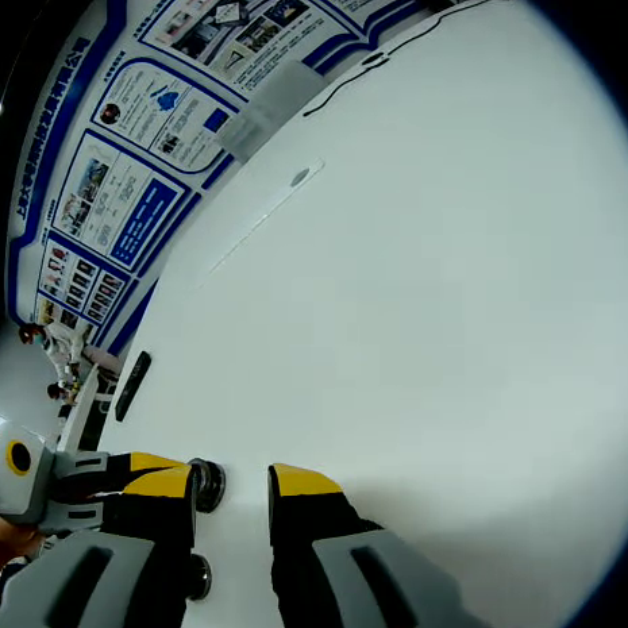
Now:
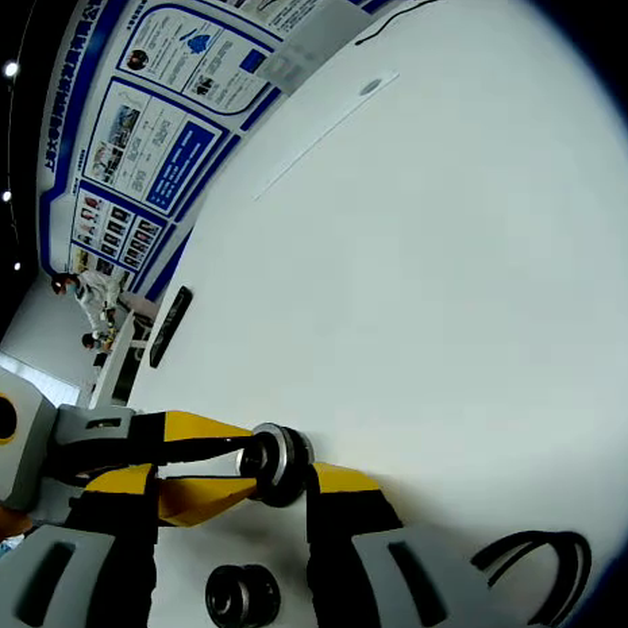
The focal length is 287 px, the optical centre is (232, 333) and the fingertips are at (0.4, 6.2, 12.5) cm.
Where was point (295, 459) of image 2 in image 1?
[215, 479]
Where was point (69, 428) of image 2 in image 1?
[63, 466]
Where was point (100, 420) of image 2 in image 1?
[85, 460]
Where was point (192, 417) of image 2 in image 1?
[149, 456]
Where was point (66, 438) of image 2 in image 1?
[62, 473]
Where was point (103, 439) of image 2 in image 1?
[89, 472]
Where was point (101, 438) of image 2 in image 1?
[88, 472]
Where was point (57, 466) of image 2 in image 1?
[56, 493]
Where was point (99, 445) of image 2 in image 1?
[87, 476]
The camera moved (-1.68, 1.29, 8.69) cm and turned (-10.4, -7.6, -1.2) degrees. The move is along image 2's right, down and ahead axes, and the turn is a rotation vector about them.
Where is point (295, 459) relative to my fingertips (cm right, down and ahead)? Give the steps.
In image 1: (215, 479)
Lens distortion: too large to triangulate
Depth by eye ≈ 12.2 cm
Right of the camera ≈ 2.9 cm
Down from the camera ≈ 5.9 cm
Offset = (right, down, depth) - fingertips = (2.9, 5.9, 12.2) - (0.4, 6.2, 12.5) = (2.5, -0.3, -0.3) cm
If I closed now, would that point be between the fingertips? maybe
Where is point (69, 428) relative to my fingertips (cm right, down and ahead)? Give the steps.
In image 1: (63, 466)
Lens distortion: too large to triangulate
Depth by eye ≈ 15.1 cm
Right of the camera ≈ -10.2 cm
Down from the camera ≈ 6.0 cm
Offset = (right, down, depth) - fingertips = (-10.2, 6.0, 15.1) - (0.4, 6.2, 12.5) = (-10.6, -0.2, 2.6) cm
If I closed now, would that point be between the fingertips? no
